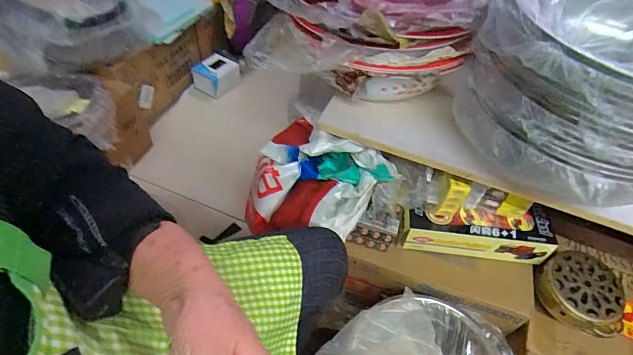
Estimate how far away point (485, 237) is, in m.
0.760
